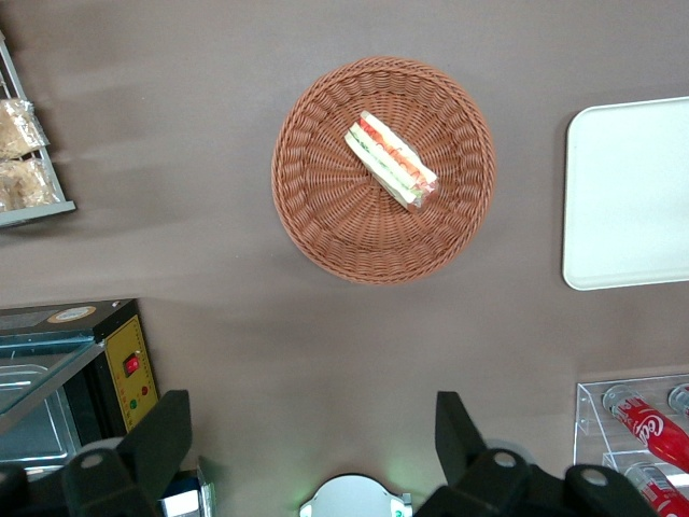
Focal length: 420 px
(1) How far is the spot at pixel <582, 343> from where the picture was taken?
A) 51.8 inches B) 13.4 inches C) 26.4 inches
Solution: C
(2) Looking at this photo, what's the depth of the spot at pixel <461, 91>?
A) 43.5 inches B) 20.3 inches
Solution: B
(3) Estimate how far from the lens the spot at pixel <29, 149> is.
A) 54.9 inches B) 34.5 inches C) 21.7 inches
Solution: C
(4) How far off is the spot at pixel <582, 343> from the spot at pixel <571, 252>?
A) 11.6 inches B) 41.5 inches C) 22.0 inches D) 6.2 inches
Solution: D
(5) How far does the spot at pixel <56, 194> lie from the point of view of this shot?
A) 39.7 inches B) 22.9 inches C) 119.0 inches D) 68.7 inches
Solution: B
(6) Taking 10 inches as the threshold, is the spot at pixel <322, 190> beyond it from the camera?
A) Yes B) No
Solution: A
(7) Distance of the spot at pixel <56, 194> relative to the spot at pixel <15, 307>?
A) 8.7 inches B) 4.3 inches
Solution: A
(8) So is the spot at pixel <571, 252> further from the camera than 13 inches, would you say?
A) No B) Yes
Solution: B
